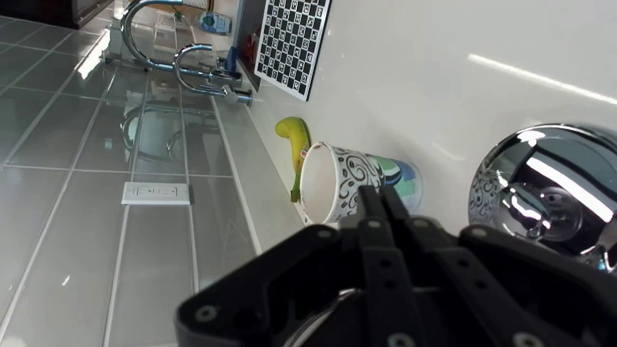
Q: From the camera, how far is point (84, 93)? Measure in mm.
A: It's 1024 mm away.
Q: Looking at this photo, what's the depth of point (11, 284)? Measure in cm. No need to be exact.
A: I'd estimate 45 cm.
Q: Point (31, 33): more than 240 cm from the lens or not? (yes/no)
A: no
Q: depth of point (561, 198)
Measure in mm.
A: Point (561, 198) sits about 245 mm away.
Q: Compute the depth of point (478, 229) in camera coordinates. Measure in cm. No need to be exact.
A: Roughly 12 cm from the viewpoint.
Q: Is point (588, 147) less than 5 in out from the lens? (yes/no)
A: no
